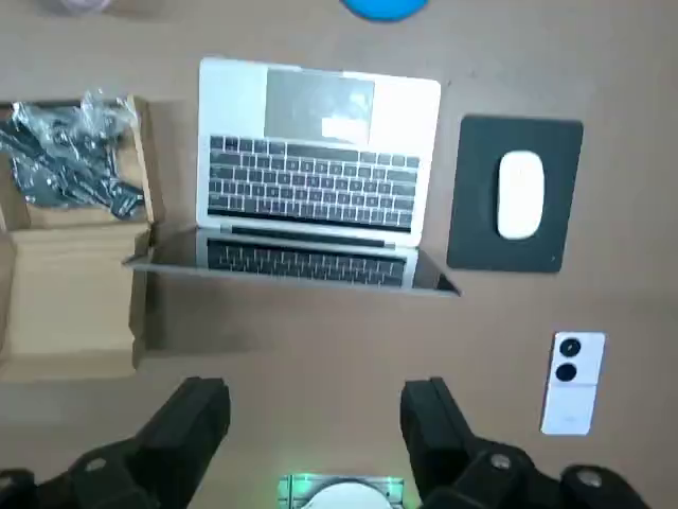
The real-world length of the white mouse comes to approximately 4.5 inches.
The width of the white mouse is 2.3 inches.
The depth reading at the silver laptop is 21.2 inches.
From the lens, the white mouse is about 20.7 inches away.
